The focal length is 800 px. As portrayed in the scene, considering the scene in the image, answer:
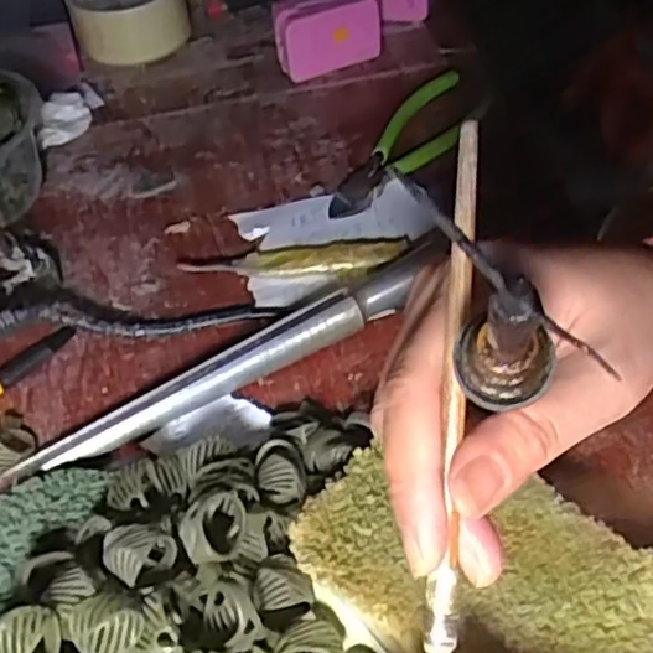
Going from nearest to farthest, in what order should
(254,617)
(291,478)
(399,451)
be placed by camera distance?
1. (399,451)
2. (254,617)
3. (291,478)

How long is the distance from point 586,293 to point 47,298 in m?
0.327

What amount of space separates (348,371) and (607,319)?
7.65 inches

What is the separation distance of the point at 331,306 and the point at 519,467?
207 mm

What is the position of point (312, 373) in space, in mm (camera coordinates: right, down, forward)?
(-7, 24, 412)

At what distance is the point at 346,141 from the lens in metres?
0.552

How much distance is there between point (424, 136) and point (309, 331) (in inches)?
7.66

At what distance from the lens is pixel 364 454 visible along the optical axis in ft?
1.076

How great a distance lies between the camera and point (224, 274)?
0.465m

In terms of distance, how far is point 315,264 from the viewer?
457 mm

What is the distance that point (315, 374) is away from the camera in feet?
1.351

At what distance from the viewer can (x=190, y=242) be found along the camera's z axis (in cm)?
49.3

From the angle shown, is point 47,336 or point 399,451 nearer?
point 399,451

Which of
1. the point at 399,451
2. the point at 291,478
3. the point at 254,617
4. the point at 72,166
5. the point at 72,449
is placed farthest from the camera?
the point at 72,166

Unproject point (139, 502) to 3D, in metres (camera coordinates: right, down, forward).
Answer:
(-0.076, 0.071, 0.324)

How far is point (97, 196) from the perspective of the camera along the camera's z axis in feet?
1.742

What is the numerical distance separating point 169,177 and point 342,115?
0.432 feet

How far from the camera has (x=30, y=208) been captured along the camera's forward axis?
0.524 meters

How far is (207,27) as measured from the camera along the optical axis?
2.242ft

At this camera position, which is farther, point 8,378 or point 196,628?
point 8,378

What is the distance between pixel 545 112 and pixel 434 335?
1849mm

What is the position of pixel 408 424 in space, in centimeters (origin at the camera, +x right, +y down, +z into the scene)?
(2.2, 2.6, 21.3)

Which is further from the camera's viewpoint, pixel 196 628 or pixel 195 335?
pixel 195 335
